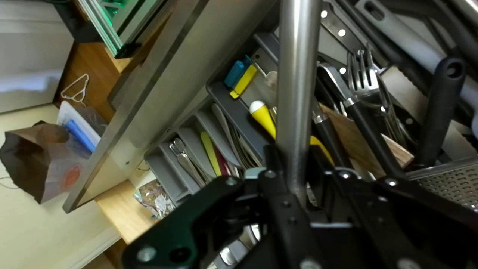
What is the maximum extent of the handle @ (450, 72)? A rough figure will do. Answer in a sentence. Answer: Tip to tip, the handle @ (450, 72) measures about 12cm.
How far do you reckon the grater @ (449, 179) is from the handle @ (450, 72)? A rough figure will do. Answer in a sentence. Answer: The 3D distance between the grater @ (449, 179) and the handle @ (450, 72) comes to 11cm.
